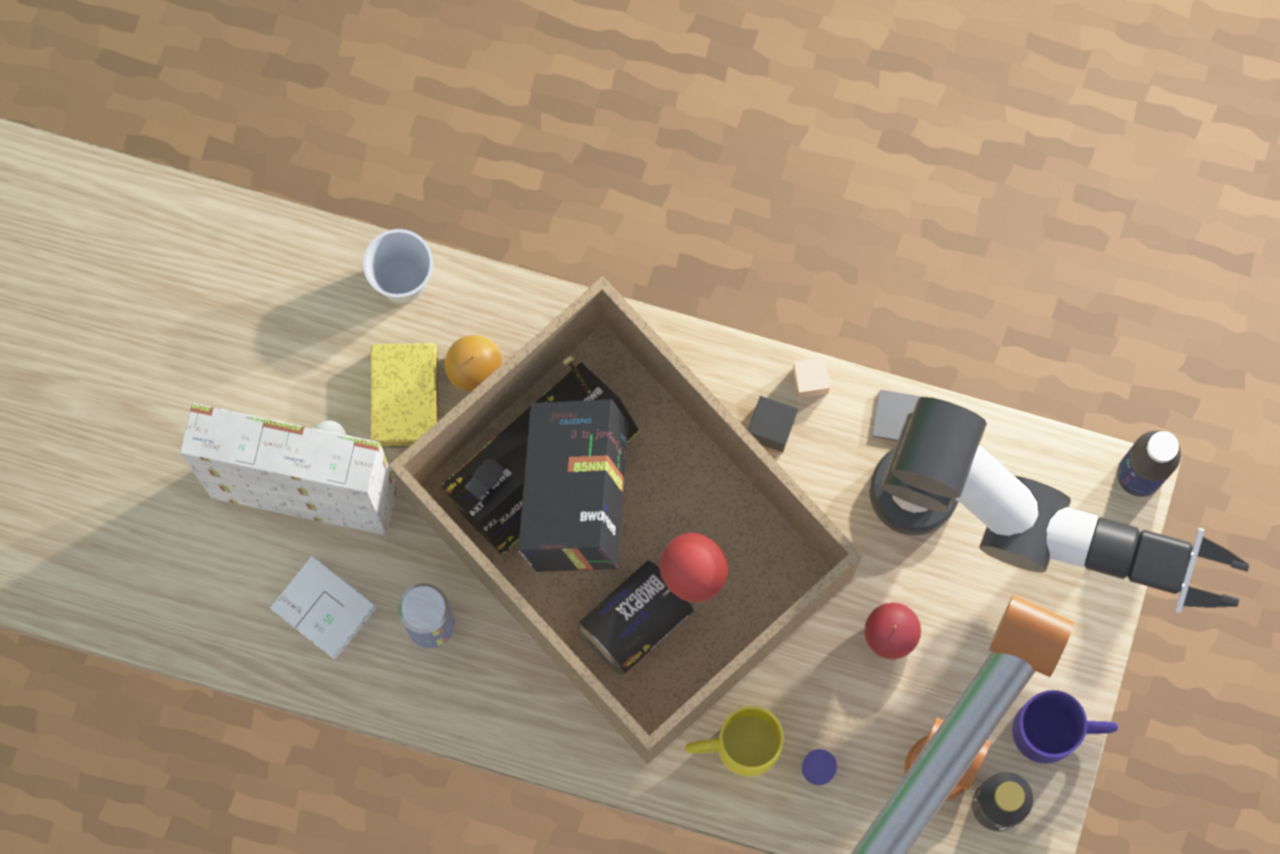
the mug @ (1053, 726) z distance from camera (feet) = 12
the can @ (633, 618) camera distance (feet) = 12
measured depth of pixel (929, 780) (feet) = 10
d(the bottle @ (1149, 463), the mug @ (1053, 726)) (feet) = 1
